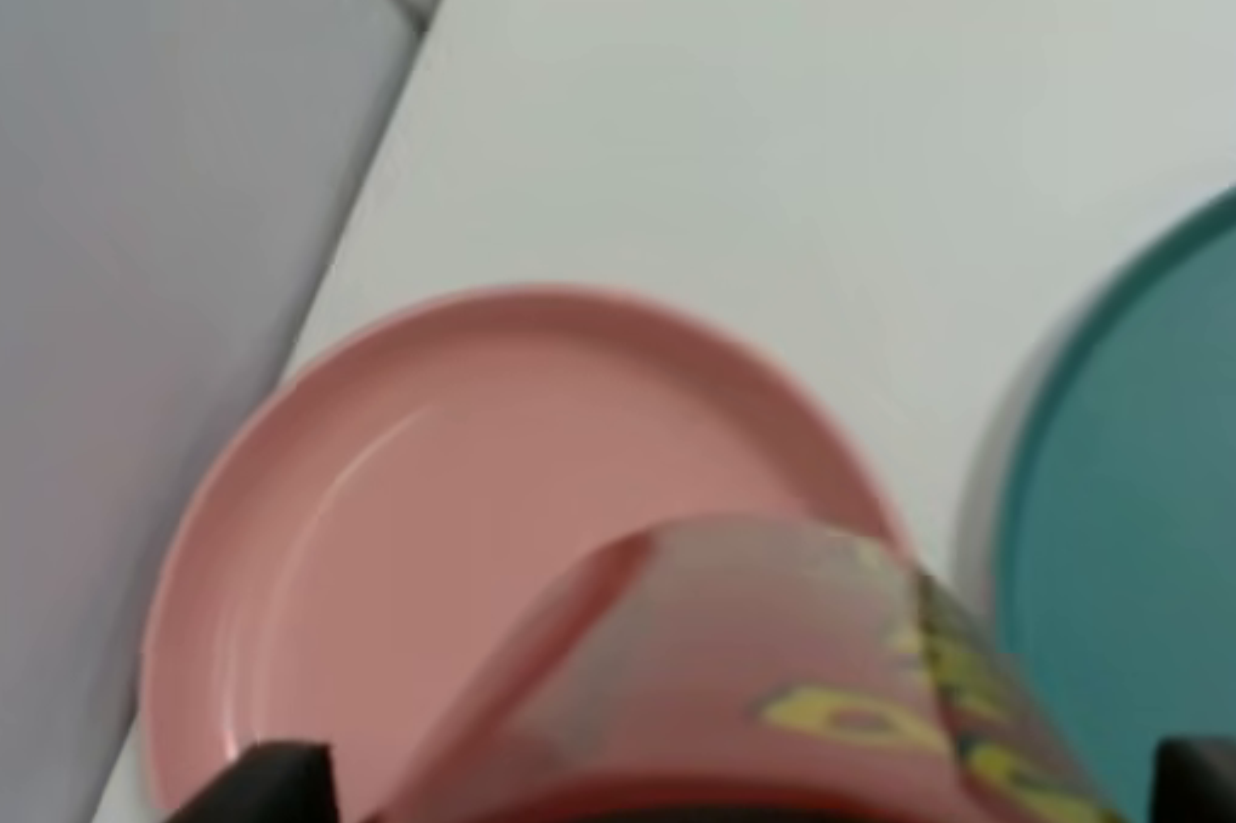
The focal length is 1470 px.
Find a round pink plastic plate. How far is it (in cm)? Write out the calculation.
Pixel: (491, 433)
Edge pixels: (142, 689), (768, 367)
Size in pixels = sqrt((768 - 142)^2 + (689 - 367)^2) = 704 px
True size: about 18.3 cm
Depth = focal length * true size / size in pixels = 1470 * 18.3 / 704 = 38.2 cm
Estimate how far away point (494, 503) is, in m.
0.394
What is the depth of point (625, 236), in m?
0.405
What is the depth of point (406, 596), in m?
0.396
